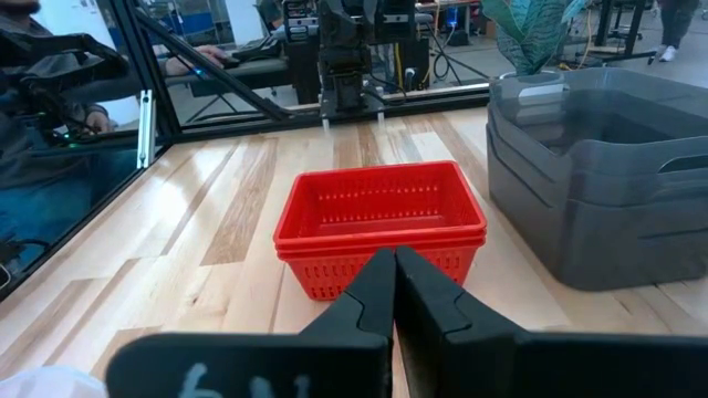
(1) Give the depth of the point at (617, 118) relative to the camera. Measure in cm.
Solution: 39.0 cm.
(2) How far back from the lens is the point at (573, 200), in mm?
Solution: 252 mm.
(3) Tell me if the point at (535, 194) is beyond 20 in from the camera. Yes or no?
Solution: No.
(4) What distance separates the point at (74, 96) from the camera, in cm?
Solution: 75.3 cm.
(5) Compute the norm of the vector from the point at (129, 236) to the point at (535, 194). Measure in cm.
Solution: 44.4 cm.
